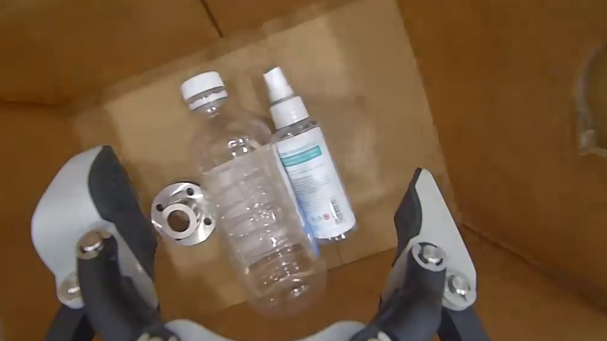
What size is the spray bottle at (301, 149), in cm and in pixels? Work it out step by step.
Real span ~ 12.7 cm
Endpoints: (270, 69), (338, 240)
Span in the image = sqrt((338 - 270)**2 + (240 - 69)**2) = 184 px
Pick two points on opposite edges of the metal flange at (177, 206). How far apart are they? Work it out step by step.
Real span ~ 5.2 cm
Endpoints: (169, 185), (192, 245)
Span in the image = sqrt((192 - 169)**2 + (245 - 185)**2) = 64 px
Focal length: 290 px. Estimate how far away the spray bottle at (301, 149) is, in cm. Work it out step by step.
Depth = focal length * real span / span in the image = 290 * 12.7 / 184 = 20.0 cm
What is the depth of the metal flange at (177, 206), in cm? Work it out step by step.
Depth = focal length * real span / span in the image = 290 * 5.2 / 64 = 23.6 cm
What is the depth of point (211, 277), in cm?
25.0
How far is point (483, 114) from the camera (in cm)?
17.8
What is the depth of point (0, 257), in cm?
14.6
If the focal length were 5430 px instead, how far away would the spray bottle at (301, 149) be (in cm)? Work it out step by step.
Depth = focal length * real span / span in the image = 5430 * 12.7 / 184 = 374.8 cm
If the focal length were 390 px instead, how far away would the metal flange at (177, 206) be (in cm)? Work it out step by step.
Depth = focal length * real span / span in the image = 390 * 5.2 / 64 = 31.7 cm
